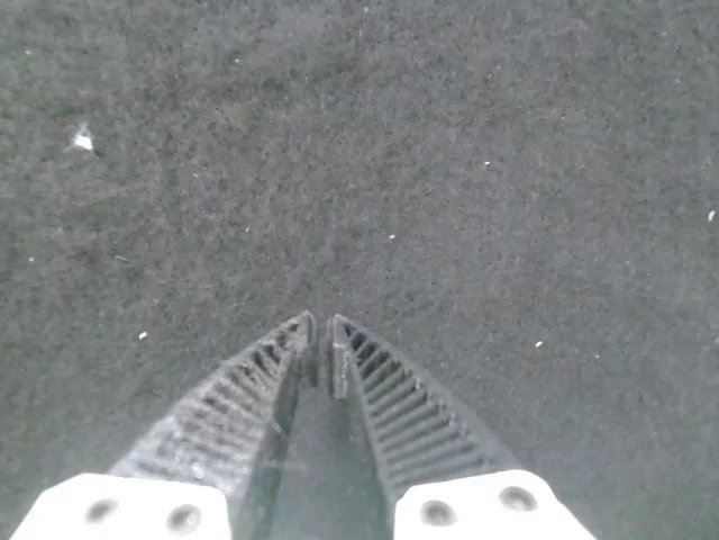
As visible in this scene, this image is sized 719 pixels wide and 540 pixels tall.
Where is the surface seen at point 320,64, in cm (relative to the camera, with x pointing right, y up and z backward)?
(-0.9, 5.4, -13.8)

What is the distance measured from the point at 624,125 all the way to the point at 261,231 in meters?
0.10

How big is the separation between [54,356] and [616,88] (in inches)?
6.54

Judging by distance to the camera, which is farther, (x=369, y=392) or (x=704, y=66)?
(x=704, y=66)

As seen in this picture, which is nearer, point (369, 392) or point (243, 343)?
point (369, 392)

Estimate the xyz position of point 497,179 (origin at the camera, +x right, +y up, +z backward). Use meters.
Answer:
(0.039, 0.023, -0.139)

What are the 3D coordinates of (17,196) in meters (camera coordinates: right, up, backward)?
(-0.090, 0.018, -0.137)

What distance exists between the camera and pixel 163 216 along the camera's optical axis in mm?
137

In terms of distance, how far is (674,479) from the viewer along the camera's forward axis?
13.9 cm

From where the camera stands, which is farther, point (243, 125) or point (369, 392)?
point (243, 125)

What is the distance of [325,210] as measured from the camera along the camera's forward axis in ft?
0.45

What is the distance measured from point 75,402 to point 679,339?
162mm

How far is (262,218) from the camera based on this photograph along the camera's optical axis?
0.14 meters

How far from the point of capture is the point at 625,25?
0.14m

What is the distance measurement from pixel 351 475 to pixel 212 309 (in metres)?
0.06

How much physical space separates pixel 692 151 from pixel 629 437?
0.257 feet

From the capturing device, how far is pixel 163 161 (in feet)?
0.45

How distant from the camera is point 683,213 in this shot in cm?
13.8

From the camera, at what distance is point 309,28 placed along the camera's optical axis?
0.14m

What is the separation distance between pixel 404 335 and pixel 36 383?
0.10 m

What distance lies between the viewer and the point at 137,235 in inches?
5.37
